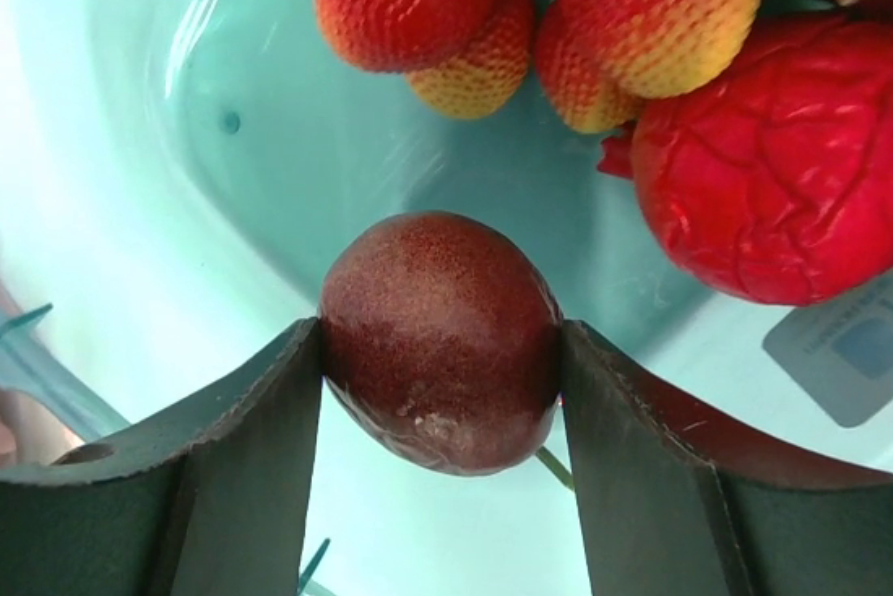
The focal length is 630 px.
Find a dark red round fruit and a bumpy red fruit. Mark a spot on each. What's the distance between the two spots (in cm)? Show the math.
Dark red round fruit: at (439, 340), depth ≈ 13.0 cm
Bumpy red fruit: at (785, 166), depth ≈ 11.9 cm
Offset in the image plane ≈ 7.4 cm
Depth offset = 13.0 - 11.9 = 1.1 cm
Total distance = sqrt(offset in the image plane^2 + depth offset^2) = sqrt(7.4^2 + 1.1^2) = 7.5 cm
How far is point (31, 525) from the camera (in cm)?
5.0
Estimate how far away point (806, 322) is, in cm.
16.1
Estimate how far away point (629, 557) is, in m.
0.10
